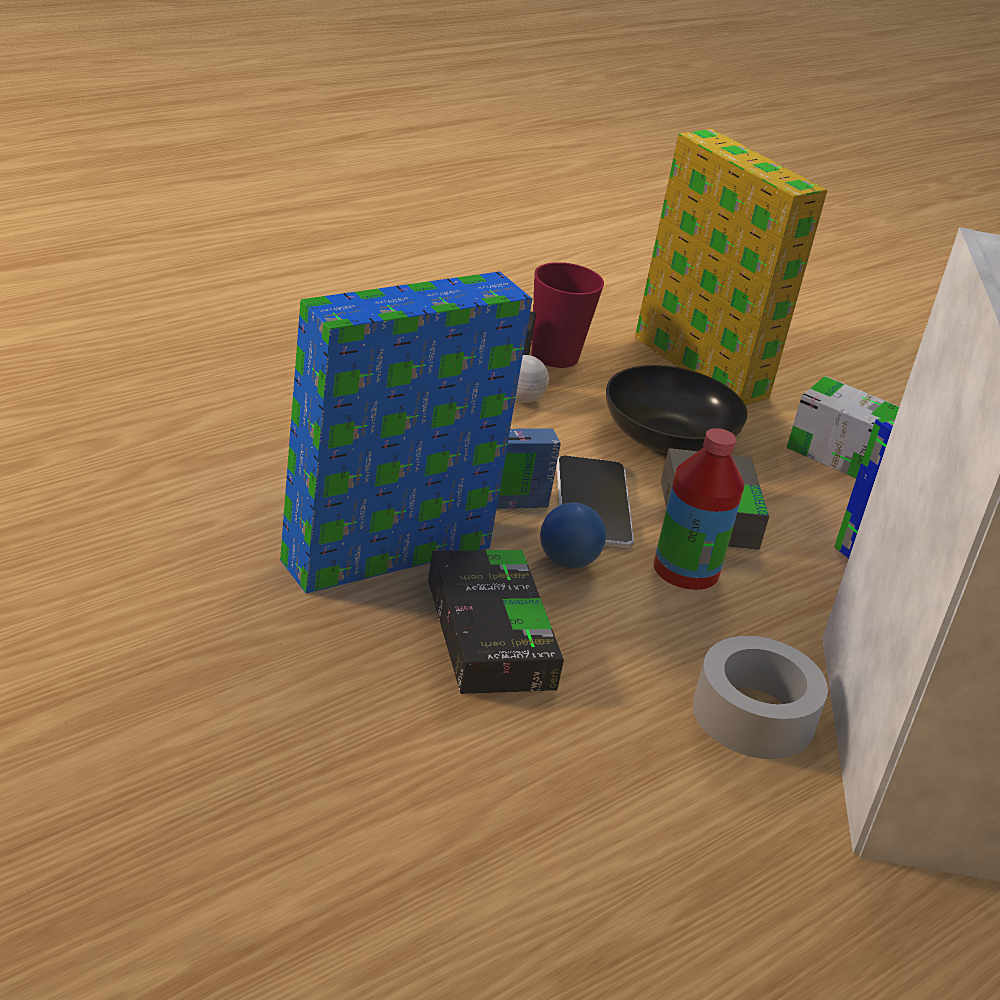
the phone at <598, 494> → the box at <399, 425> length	0.33 metres
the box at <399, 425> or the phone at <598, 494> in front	the box
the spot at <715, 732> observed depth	1.36 metres
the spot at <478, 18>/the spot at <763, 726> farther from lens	the spot at <478, 18>
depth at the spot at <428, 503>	1.48 metres
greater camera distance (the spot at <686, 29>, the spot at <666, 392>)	the spot at <686, 29>
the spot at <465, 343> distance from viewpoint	1.39 metres
